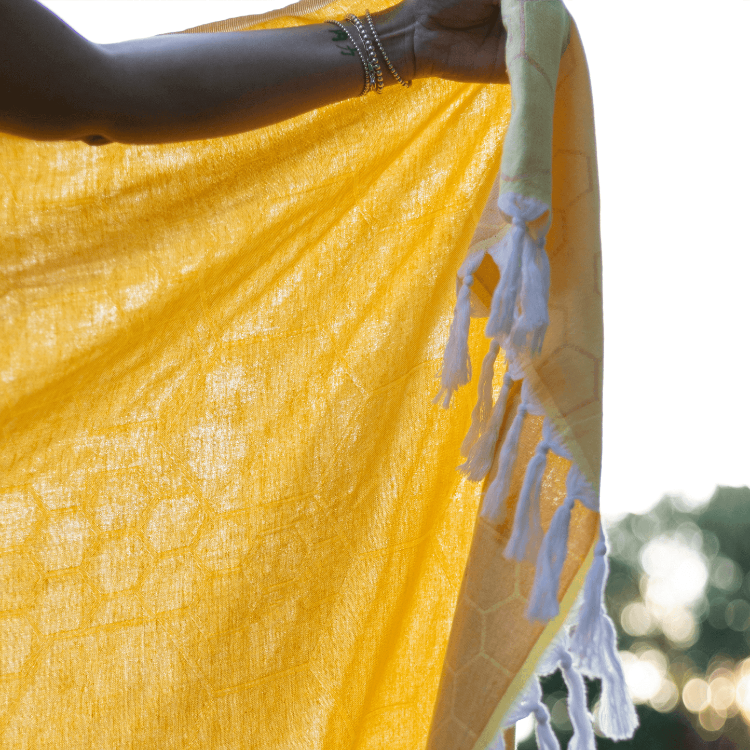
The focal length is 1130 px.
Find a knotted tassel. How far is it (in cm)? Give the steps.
Location: (603, 652)
Endpoints: (600, 524), (616, 739)
Span in the image = √((616 − 600)² + (739 − 524)²) = 216 px
Actual span ≈ 12.7 cm
Distance = focal length × actual span ÷ span in the image = 1130 × 12.7 ÷ 216 = 66.4 cm
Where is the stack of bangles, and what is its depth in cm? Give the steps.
Location: (369, 53)
Endpoints: (350, 13), (382, 91)
Span in the image = √((382 − 350)² + (91 − 13)²) = 84 px
Actual span ≈ 5.9 cm
Distance = focal length × actual span ÷ span in the image = 1130 × 5.9 ÷ 84 = 79.4 cm
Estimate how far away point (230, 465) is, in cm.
81.6
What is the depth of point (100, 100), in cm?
71.5
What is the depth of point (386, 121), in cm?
84.8
